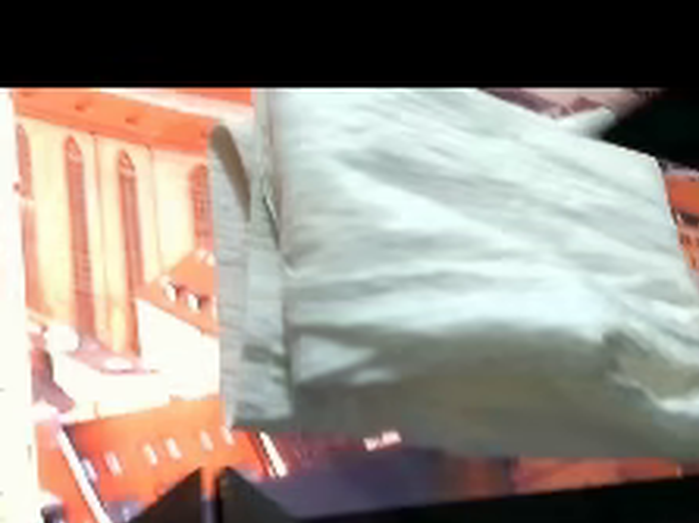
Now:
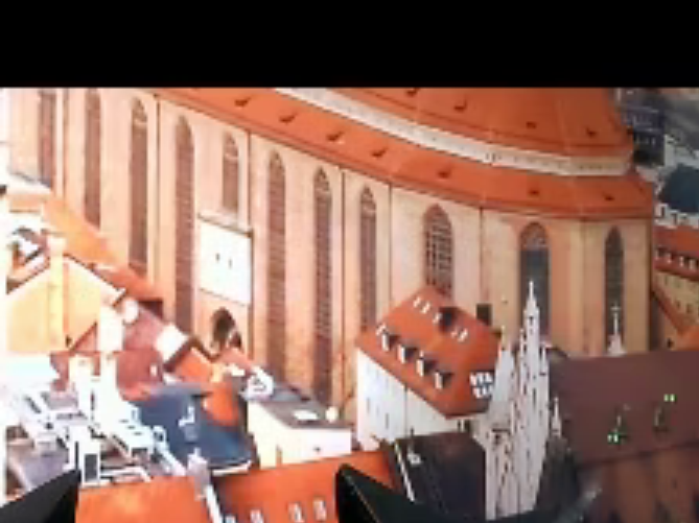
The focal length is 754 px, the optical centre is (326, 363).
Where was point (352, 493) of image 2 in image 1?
on the gripper
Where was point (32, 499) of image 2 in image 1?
on the gripper
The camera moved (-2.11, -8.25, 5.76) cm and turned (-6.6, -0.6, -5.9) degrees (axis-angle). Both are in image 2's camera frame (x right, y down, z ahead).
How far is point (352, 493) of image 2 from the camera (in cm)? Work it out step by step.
Same point in image 1: it moves with the camera, so can't triangulate
Depth ≈ 15.1 cm
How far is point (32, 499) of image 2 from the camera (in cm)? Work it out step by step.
Same point in image 1: it moves with the camera, so can't triangulate
Depth ≈ 13.9 cm
